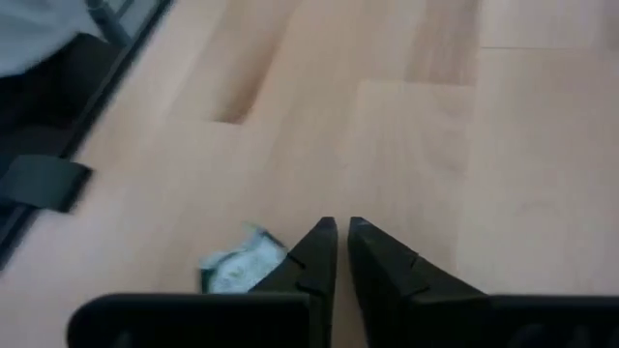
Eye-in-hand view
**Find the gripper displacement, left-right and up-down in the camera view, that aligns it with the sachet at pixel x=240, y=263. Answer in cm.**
4 cm to the left, 1 cm down

